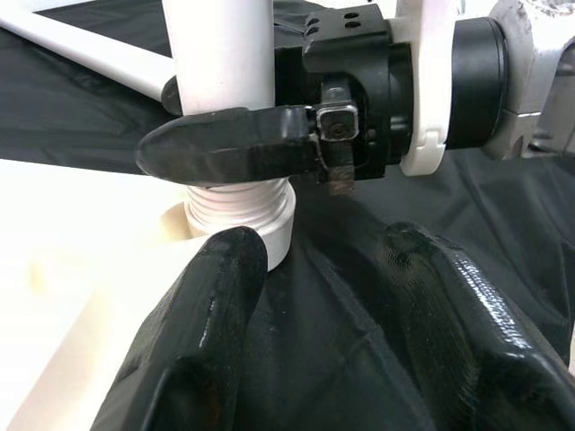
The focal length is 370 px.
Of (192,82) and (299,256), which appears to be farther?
(299,256)

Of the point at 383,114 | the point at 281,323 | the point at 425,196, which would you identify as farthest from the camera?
the point at 425,196

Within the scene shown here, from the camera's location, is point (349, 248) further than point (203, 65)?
Yes

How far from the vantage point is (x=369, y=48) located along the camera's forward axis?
0.110 metres

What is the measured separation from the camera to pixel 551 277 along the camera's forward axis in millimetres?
188

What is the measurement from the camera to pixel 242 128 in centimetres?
10.9

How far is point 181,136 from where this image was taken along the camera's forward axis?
0.370 ft

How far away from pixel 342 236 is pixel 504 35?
0.115 m

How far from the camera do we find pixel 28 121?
0.251m

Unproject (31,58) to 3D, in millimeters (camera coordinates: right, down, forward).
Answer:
(-238, -143, 333)

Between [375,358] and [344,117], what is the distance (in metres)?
0.098

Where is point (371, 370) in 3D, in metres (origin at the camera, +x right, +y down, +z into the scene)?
(0.032, 0.062, 0.143)

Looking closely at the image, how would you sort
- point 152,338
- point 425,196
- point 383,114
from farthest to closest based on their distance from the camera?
point 425,196, point 383,114, point 152,338

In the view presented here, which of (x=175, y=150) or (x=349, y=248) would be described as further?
(x=349, y=248)

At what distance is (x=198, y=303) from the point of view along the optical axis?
0.208ft

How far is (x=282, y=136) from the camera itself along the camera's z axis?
10.6cm

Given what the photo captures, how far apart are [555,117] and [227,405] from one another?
124 millimetres

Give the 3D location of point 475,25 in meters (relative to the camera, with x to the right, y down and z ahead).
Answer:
(0.058, -0.059, 0.113)

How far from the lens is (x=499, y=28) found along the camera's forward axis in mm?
112

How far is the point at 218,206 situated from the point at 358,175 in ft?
0.180

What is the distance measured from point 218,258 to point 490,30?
107mm

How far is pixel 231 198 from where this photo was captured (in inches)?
5.49

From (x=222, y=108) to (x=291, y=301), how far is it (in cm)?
8.9
